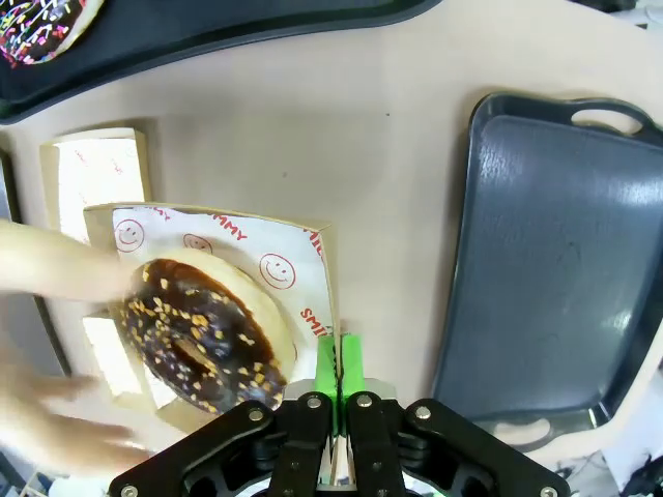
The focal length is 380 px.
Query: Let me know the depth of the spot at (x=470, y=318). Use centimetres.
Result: 35.3 cm
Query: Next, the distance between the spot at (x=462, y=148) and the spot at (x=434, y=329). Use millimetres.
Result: 180 mm
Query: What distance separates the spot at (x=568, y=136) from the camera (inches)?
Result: 10.8 in
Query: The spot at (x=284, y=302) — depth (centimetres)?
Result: 15.4 cm
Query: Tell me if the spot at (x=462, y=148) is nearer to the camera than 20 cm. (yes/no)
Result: No
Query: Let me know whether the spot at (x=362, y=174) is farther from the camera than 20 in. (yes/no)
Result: No
